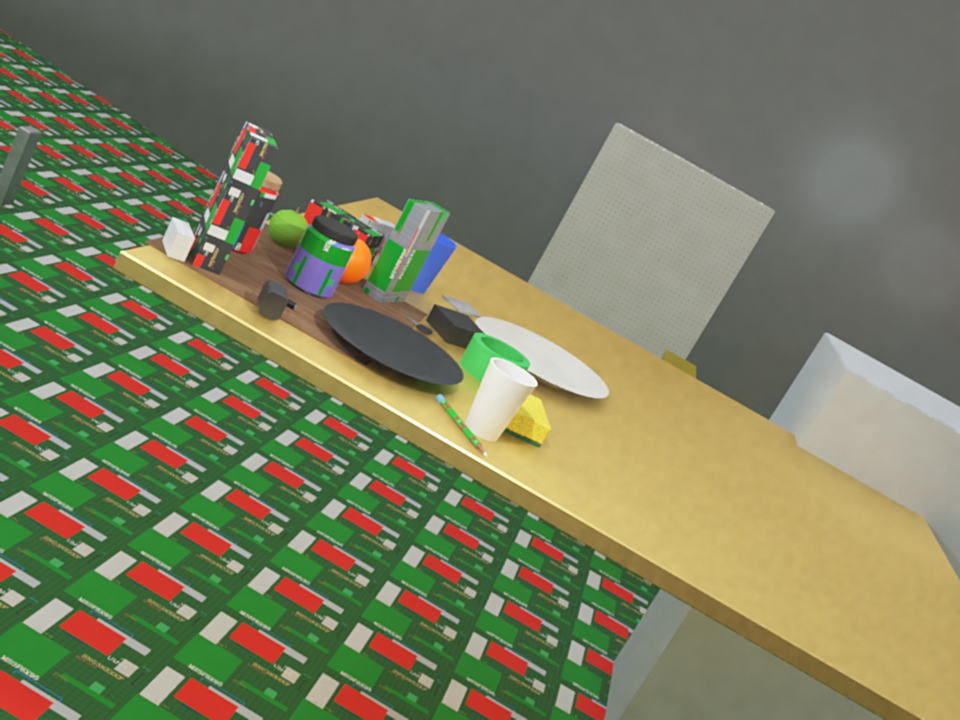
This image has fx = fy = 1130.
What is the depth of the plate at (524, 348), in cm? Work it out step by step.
Actual span ≈ 25.8 cm
Edges: (476, 320), (604, 396)
Apparent span = √((604 - 476)² + (396 - 320)²) = 149 px
Depth = focal length × actual span / apparent span = 1130 × 25.8 / 149 = 195.7 cm
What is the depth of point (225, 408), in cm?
333.8
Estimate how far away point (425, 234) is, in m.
1.824
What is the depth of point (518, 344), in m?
2.020
